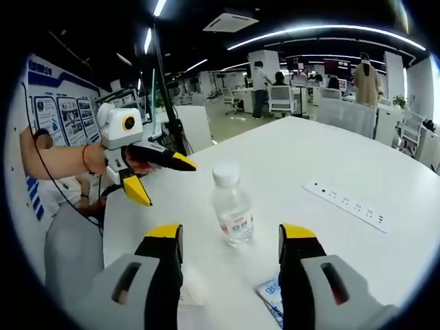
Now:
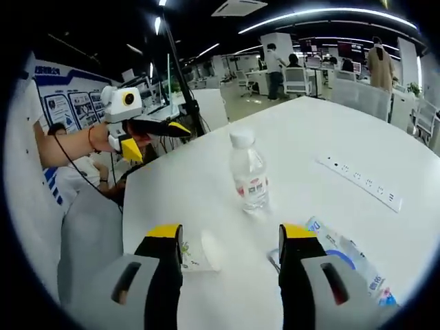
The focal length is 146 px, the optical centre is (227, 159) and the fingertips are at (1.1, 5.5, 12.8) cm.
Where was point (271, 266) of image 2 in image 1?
[258, 299]
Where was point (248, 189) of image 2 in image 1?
[232, 227]
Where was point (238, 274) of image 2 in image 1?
[223, 308]
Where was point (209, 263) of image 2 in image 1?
[193, 298]
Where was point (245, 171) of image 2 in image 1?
[229, 210]
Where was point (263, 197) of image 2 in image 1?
[248, 232]
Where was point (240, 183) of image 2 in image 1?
[223, 221]
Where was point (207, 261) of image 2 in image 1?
[191, 296]
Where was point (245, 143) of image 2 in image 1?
[229, 182]
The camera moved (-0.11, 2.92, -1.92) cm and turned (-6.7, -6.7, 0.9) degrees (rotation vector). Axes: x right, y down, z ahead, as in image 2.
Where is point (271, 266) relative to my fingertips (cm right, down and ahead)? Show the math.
Same point in image 1: (258, 299)
Lens distortion: too large to triangulate
Depth by eye ≈ 18.3 cm
Right of the camera ≈ 7.2 cm
Down from the camera ≈ 17.6 cm
From the fingertips = (right, down, depth) - fingertips = (7.2, 17.6, 18.3) - (1.1, 5.5, 12.8) = (6.1, 12.1, 5.5) cm
Between the fingers? no
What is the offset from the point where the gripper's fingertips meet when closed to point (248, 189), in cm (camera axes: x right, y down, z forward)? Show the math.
Same point in image 1: (232, 227)
Lens distortion: too large to triangulate
Depth by eye ≈ 22.0 cm
Right of the camera = (x - centre x) * depth / focal length = (248 - 227) * 22.0 / 146 = 3.2 cm
Down from the camera = (y - centre y) * depth / focal length = (189 - 159) * 22.0 / 146 = 4.5 cm
From the fingertips = (right, down, depth) - fingertips = (3.2, 4.5, 22.0) - (1.1, 5.5, 12.8) = (2.1, -1.0, 9.2) cm
Between the fingers? no
